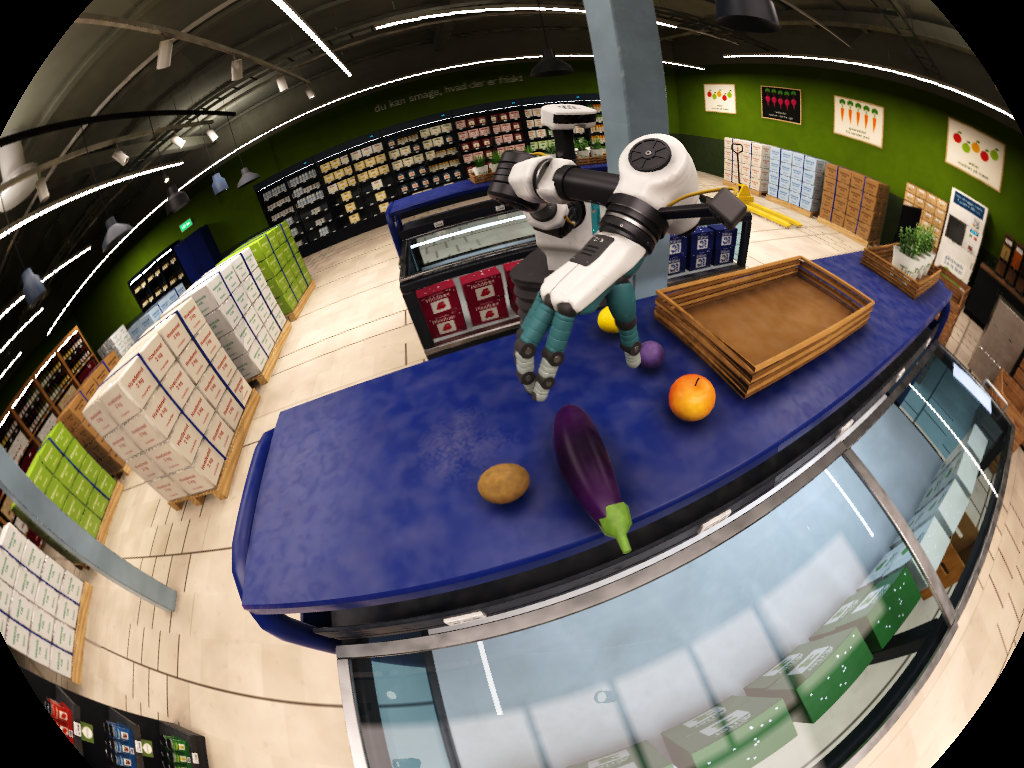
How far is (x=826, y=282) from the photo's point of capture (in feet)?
2.235

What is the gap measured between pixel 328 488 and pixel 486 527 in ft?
0.907

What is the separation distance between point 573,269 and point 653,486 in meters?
0.288

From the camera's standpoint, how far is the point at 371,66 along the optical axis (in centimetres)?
495.2

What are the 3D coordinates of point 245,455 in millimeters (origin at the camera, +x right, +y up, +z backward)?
(-2205, -592, -2195)

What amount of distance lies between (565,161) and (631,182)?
194 millimetres

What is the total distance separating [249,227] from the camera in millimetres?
6392

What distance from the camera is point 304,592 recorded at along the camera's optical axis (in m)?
0.351

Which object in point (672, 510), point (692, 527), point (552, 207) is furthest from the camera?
point (552, 207)

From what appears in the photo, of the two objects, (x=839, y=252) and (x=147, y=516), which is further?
(x=839, y=252)

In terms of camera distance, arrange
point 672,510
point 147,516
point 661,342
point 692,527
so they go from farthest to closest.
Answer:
point 147,516, point 661,342, point 692,527, point 672,510

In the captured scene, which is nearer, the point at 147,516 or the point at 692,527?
the point at 692,527

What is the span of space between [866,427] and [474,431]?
3.429 feet

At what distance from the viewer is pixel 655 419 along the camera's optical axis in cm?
47.9

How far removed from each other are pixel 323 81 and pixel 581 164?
7.513 metres

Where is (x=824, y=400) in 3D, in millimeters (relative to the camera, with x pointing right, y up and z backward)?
(545, -29, -422)

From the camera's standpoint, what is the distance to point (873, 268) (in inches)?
27.87

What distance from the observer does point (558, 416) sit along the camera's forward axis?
0.451 meters

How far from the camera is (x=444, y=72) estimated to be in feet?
18.155

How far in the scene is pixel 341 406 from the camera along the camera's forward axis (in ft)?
2.060

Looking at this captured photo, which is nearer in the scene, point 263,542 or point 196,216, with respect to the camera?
point 263,542

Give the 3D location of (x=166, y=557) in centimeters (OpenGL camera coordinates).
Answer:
(-277.4, -139.3, -147.2)

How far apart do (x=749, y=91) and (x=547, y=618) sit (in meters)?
9.979
